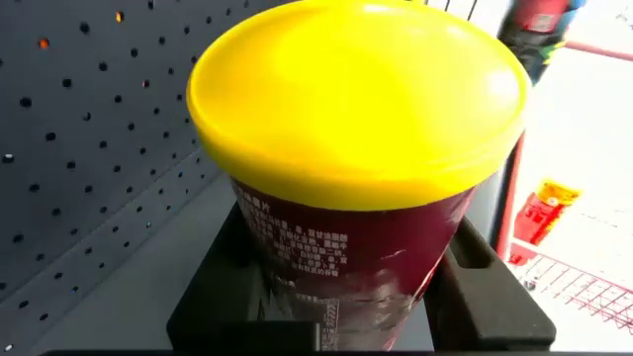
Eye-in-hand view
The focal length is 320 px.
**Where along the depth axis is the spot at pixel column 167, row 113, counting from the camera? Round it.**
Roughly 27cm from the viewpoint.

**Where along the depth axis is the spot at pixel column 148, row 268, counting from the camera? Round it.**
Roughly 29cm from the viewpoint.

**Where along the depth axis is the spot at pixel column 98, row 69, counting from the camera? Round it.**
Roughly 21cm from the viewpoint.

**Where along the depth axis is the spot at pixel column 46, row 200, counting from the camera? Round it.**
Roughly 22cm from the viewpoint.

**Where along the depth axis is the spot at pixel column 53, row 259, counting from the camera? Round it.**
Roughly 24cm from the viewpoint.

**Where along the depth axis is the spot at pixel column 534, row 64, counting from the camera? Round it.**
Roughly 33cm from the viewpoint.

